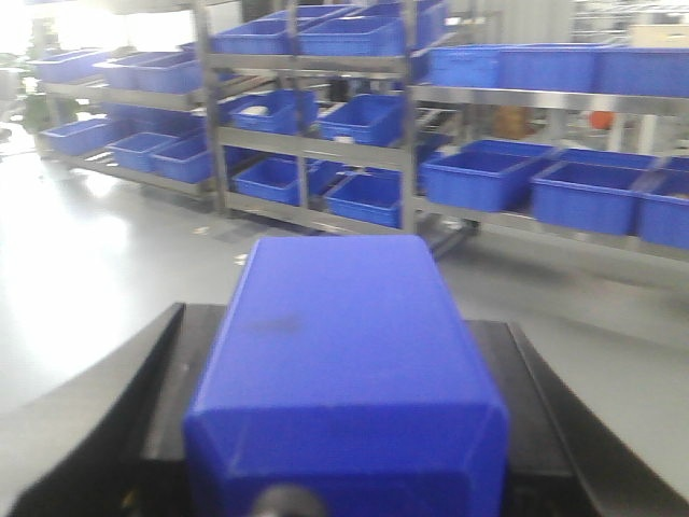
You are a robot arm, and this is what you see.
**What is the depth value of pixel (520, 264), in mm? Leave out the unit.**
2477

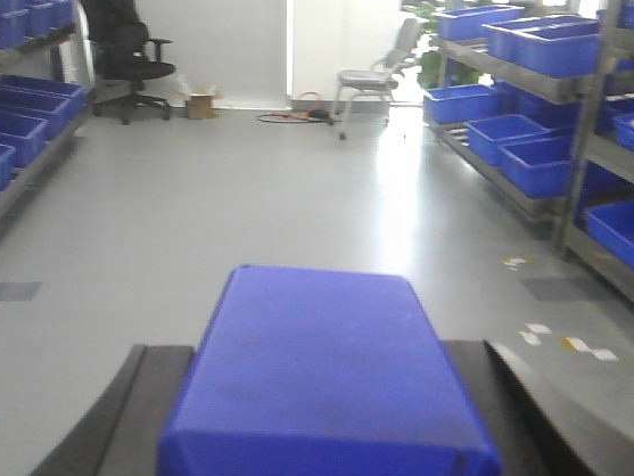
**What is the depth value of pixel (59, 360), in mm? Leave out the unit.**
1738

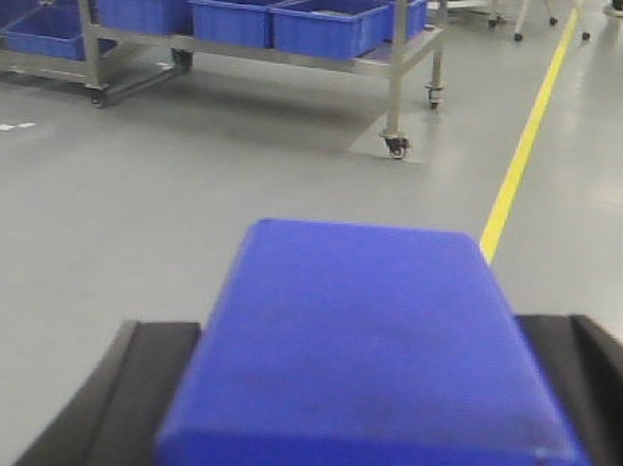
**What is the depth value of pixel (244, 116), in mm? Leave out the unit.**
3223

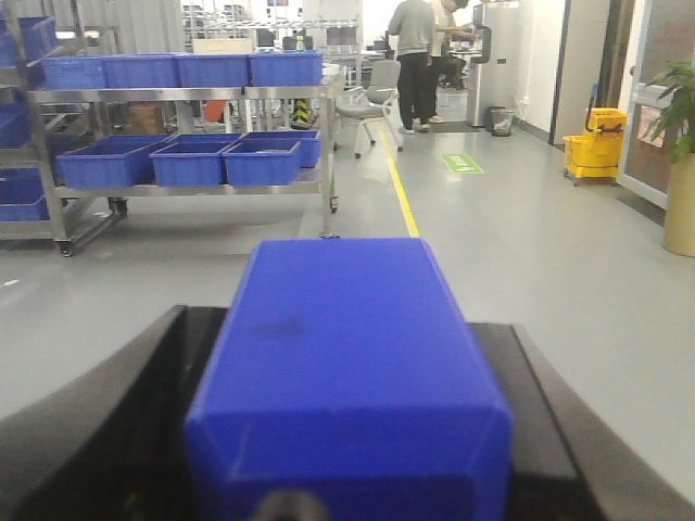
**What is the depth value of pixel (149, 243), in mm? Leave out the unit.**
3095

